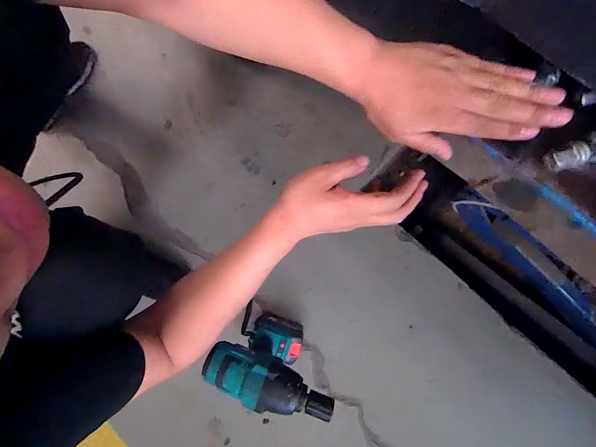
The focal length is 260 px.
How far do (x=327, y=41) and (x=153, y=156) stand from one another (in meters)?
0.647

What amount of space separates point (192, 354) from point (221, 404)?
449mm

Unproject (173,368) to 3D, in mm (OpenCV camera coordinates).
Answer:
(-152, 177, 318)

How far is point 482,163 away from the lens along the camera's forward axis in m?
0.332

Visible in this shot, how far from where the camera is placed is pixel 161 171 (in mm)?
734

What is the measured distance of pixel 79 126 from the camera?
28.76 inches

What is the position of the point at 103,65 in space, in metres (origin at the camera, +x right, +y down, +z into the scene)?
(-0.577, -0.470, 0.774)

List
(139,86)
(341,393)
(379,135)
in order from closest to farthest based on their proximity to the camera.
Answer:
(341,393) < (379,135) < (139,86)

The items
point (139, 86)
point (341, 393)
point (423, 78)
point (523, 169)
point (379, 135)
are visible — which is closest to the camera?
point (423, 78)

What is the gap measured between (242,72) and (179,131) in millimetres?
252

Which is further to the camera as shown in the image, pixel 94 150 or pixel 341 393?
pixel 94 150

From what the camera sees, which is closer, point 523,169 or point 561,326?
point 523,169

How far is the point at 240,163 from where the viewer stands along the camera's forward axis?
728 millimetres

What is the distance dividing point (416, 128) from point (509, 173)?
13.1 centimetres

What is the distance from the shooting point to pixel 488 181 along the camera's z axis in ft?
1.153

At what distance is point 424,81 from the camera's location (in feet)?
0.889

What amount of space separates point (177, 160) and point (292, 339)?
0.568 m

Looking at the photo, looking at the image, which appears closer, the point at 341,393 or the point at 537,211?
the point at 537,211

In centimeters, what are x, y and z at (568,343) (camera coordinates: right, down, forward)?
(71.7, 31.7, 69.2)

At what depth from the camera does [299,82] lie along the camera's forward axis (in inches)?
28.88

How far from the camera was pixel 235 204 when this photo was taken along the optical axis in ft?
2.278

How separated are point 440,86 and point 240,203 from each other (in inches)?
20.76

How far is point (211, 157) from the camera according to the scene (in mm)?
738
